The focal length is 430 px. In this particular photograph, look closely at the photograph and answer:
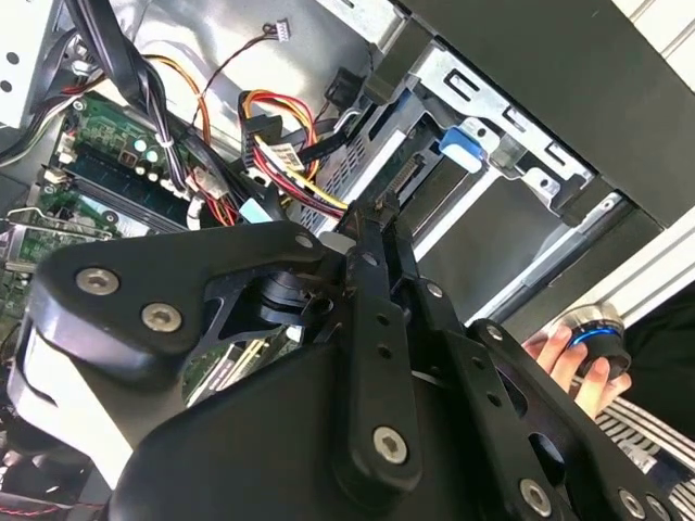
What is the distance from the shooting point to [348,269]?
0.11m

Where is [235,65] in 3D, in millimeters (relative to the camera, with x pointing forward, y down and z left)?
(285, -128, 73)

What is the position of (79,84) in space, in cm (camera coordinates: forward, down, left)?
(25.3, -10.4, 15.8)

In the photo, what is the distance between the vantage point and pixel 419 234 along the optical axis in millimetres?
189

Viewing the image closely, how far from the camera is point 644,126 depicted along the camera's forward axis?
143 millimetres

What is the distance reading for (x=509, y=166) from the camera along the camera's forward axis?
6.79 inches

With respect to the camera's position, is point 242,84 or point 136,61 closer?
point 136,61

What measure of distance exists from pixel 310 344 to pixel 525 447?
4.3 cm

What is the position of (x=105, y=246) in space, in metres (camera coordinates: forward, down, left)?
(0.077, -0.002, 0.043)

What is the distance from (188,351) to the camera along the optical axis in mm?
68

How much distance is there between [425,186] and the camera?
0.17 meters

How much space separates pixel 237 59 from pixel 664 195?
251 millimetres

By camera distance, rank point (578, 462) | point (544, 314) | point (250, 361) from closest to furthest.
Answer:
point (578, 462), point (544, 314), point (250, 361)

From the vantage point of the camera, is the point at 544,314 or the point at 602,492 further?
the point at 544,314

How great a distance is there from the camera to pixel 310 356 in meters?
0.08

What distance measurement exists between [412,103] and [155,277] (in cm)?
13.6

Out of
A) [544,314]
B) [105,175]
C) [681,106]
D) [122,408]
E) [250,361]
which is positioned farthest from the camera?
[250,361]

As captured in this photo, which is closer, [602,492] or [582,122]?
[602,492]

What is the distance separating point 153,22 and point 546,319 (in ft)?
0.93

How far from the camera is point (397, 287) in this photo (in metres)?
0.13

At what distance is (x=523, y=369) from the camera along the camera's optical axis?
107 mm

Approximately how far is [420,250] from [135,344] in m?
0.14
